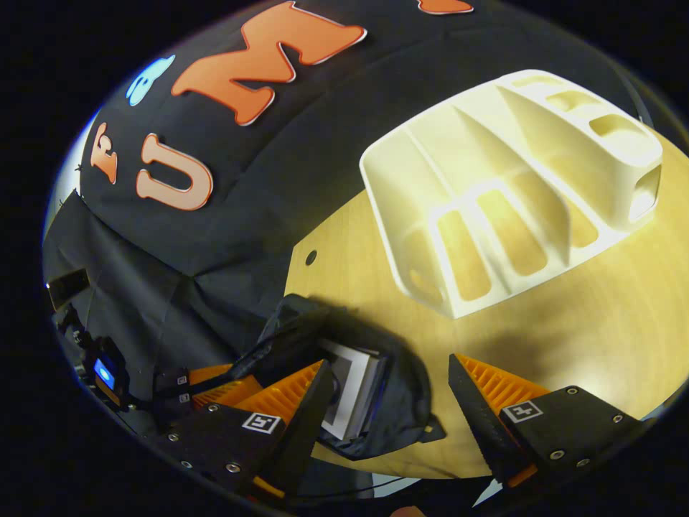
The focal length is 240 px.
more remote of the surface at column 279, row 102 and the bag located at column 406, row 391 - The surface at column 279, row 102.
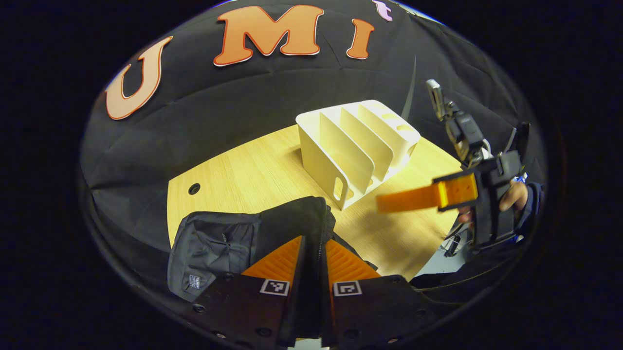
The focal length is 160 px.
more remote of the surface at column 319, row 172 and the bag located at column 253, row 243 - The surface at column 319, row 172.
